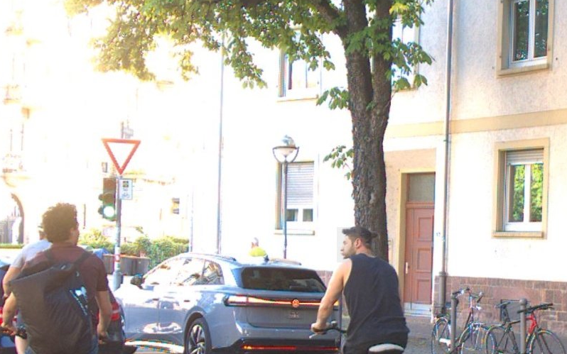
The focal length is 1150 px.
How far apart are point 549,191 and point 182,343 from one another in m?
8.53

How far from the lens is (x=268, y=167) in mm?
27868

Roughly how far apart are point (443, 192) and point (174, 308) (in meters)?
9.06

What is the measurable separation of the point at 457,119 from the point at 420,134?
41.1 inches

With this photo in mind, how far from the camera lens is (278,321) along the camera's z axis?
14.7m

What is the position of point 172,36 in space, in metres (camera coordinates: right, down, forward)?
(-2.21, -2.70, 23.99)

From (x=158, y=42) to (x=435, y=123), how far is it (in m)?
5.81

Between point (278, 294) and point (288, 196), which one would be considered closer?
point (278, 294)

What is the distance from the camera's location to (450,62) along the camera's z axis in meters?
23.6

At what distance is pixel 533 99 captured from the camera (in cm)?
2174

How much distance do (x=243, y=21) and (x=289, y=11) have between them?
0.95 m

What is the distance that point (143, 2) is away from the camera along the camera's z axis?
22304mm

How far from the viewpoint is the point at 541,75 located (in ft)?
70.9

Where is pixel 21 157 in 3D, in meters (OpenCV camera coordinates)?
(-14.27, -0.96, 65.50)

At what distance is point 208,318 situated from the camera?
15.4m

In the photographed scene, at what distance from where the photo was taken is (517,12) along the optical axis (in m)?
22.6

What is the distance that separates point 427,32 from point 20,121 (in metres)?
45.7

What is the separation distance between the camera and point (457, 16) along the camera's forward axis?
23607 mm

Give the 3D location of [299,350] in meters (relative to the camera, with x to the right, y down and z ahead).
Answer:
(0.20, 2.12, 14.71)
